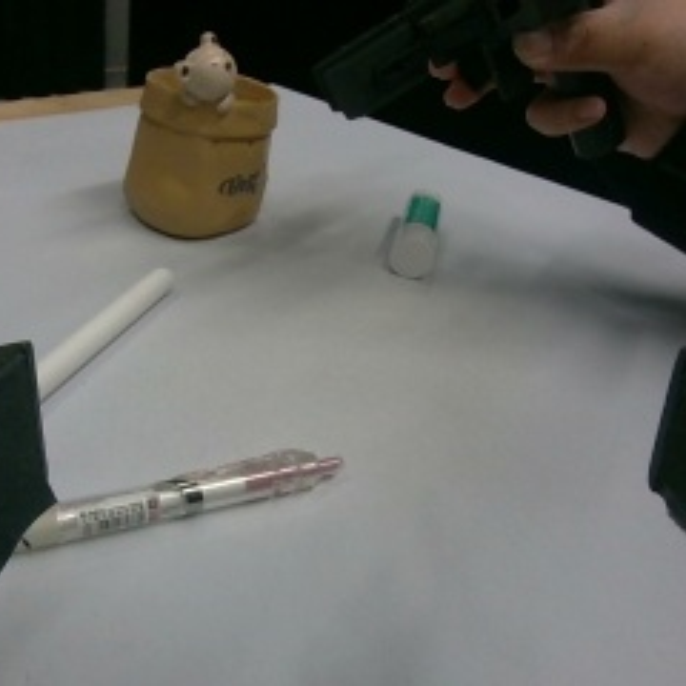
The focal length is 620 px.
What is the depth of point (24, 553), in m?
0.177
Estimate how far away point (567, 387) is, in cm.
30.2
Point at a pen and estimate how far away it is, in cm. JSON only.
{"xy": [281, 473], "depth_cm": 21.3}
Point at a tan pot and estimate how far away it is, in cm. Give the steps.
Location: (198, 158)
Edges: (133, 144), (268, 166)
Size in the image = sqrt((268 - 133)^2 + (166 - 144)^2) = 137 px
Real size ≈ 7.7 cm
Depth = focal length * real size / size in the image = 620 * 7.7 / 137 = 34.8 cm
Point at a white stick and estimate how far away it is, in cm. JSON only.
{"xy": [121, 312], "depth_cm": 26.8}
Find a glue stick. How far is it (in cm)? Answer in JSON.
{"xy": [415, 241], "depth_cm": 35.6}
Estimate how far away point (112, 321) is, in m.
0.262
